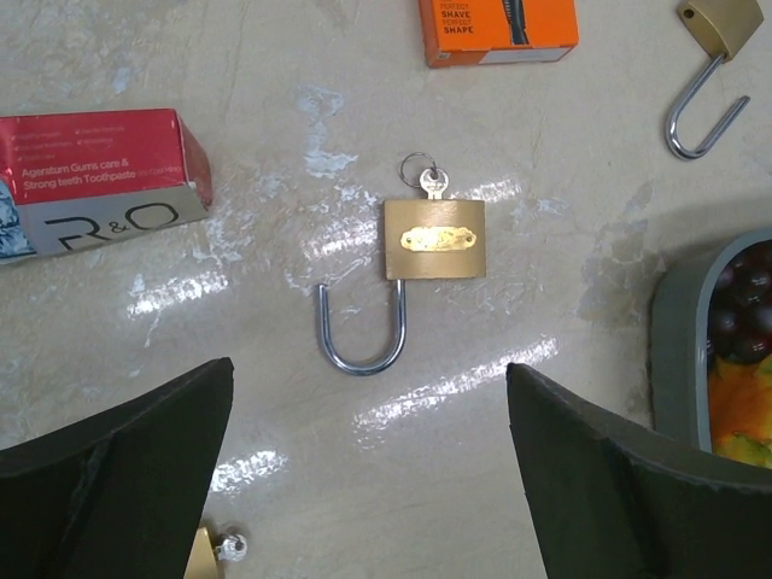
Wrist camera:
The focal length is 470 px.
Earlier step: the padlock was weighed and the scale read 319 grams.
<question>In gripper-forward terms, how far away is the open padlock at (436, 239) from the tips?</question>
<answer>14.1 cm more.</answer>
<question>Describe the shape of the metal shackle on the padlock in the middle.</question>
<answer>The shackle is a U-shaped, or J-like, curved bar.</answer>
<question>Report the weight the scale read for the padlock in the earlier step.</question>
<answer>The scale read 319 grams for the padlock.</answer>
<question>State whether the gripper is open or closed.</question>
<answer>The gripper is open, with a wide gap between its two dark fingers.</answer>
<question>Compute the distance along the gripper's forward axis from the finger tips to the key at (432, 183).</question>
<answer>17.3 cm ahead.</answer>
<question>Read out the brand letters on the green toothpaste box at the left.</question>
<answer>The toothpaste box at the left is red and white rather than green, and its brand letters read R&O.</answer>
